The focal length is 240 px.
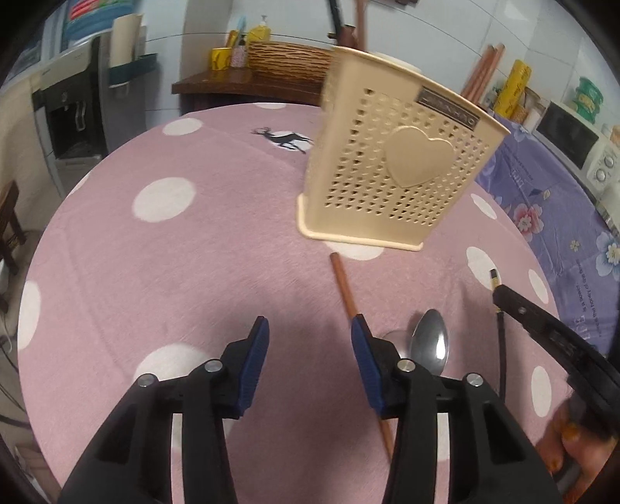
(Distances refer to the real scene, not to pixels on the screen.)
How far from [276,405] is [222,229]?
0.14 metres

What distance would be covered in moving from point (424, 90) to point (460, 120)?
0.117ft

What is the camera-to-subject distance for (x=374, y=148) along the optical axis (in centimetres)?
14.1

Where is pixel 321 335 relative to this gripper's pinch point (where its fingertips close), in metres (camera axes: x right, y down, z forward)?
(0.007, 0.016, 0.026)

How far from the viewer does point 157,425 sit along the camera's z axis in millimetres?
51

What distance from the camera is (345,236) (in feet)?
0.70

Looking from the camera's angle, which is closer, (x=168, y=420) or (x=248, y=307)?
(x=168, y=420)

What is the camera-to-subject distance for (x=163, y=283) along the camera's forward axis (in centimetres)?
15.2

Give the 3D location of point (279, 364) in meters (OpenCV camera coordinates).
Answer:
(-0.019, 0.065, 0.139)

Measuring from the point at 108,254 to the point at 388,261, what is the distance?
0.26m

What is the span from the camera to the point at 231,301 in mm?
157

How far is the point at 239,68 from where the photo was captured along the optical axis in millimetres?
716

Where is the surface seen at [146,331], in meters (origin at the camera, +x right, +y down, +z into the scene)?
(-0.111, 0.048, 0.128)

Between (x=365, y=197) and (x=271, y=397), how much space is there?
157mm

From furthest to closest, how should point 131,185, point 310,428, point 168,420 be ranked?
point 131,185, point 310,428, point 168,420

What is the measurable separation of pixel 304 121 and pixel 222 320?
384 mm

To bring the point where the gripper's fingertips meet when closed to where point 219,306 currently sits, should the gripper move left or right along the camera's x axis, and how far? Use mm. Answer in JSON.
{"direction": "left", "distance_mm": 63}

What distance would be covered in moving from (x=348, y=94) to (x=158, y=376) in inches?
7.98

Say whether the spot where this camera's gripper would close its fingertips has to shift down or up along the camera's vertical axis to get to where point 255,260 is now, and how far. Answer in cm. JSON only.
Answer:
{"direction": "up", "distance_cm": 3.4}

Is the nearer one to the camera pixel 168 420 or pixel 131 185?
pixel 168 420

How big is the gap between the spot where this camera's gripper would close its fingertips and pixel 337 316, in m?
0.04

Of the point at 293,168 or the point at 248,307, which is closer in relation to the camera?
the point at 248,307

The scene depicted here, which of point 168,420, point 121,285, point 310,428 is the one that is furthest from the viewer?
point 121,285

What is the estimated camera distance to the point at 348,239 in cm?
21.3

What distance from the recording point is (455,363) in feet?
0.53

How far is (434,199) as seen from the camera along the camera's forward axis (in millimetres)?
177

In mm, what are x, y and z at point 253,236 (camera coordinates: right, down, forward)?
(-48, -20, 196)
